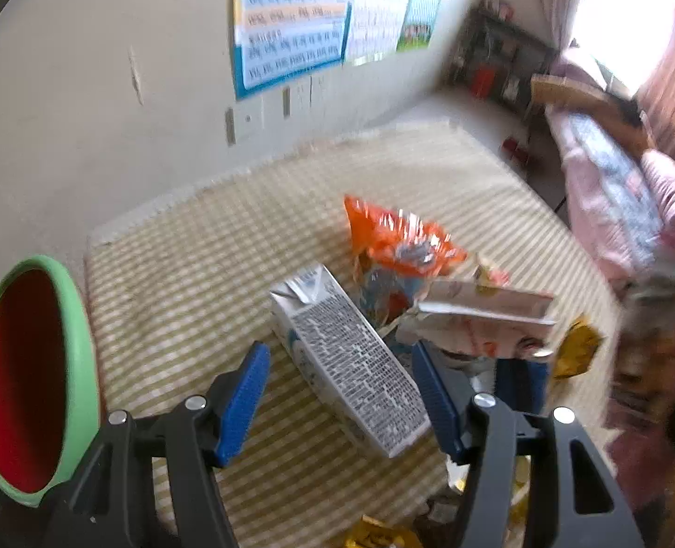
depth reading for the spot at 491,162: 35.9 cm
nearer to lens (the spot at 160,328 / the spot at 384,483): the spot at 384,483
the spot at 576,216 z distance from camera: 45.4 cm
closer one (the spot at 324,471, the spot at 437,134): the spot at 324,471
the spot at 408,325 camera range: 16.2 cm
